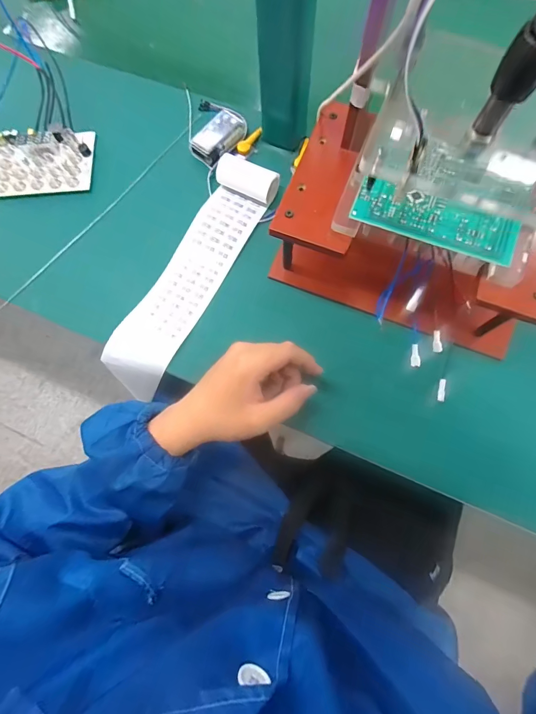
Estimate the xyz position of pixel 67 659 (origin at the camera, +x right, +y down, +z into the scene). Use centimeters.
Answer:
(-11.7, 17.7, 21.4)

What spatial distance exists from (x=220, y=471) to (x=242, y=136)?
415 mm

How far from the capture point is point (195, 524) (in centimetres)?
40.1

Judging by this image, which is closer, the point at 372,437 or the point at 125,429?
the point at 125,429

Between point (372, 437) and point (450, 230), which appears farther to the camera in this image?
point (372, 437)

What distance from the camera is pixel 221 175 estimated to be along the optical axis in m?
0.422

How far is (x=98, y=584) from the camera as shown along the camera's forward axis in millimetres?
259

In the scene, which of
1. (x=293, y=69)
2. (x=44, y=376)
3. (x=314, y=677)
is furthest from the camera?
(x=44, y=376)

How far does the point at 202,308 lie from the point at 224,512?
241 millimetres

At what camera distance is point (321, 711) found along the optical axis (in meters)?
0.198

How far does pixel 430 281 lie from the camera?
387 millimetres

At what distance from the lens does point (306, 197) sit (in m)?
0.324

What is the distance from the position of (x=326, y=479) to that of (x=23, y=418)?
3.518ft

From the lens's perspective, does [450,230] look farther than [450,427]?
No

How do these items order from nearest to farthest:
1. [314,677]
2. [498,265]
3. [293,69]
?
[314,677]
[498,265]
[293,69]

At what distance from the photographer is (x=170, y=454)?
32.6cm

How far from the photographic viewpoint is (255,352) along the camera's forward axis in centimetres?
31.5

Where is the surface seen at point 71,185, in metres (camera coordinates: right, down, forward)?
(-0.241, -0.210, 0.447)

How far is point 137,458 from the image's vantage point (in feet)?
1.023

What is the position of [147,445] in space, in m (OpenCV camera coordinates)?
(-0.105, 0.077, 0.319)

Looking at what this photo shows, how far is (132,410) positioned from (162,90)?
1.821 ft

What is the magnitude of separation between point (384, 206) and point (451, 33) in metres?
0.113

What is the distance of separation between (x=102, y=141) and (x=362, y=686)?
2.404 ft
